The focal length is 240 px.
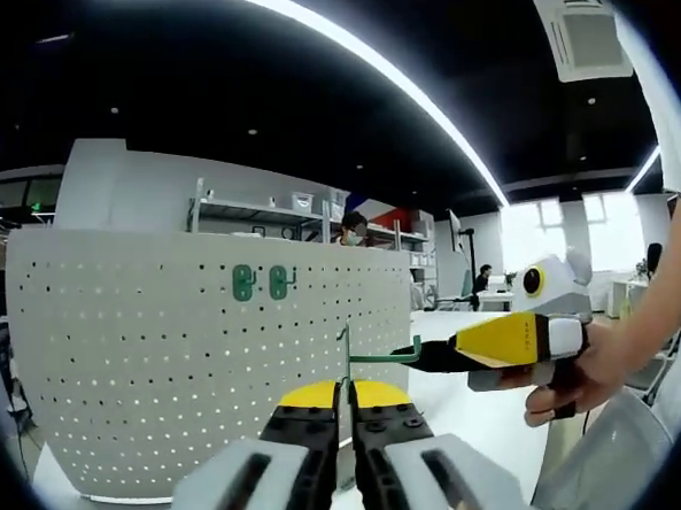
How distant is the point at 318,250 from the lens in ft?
1.19

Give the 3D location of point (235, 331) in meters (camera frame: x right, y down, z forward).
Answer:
(-0.127, 0.091, 0.265)

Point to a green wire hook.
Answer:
(371,356)

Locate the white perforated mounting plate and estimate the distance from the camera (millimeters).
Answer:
(164,365), 197 millimeters

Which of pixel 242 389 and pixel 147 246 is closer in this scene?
pixel 147 246

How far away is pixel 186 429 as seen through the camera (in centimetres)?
19.3

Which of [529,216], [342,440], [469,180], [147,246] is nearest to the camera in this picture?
[147,246]

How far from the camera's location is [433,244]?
4874 millimetres

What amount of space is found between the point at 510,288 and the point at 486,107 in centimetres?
272.9

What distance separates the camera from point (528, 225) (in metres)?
4.42

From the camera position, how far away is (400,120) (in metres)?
2.52

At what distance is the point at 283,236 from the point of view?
3.18 metres

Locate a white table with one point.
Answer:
[485, 411]

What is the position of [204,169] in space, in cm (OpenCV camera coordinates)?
(-162.1, -104.7, 246.7)

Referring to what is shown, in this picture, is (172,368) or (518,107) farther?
(518,107)

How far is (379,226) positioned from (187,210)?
99.64 inches

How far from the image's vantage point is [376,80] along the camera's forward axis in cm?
189.0

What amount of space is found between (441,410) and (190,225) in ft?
8.70

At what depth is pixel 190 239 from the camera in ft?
0.78

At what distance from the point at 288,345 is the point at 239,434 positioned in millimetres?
152
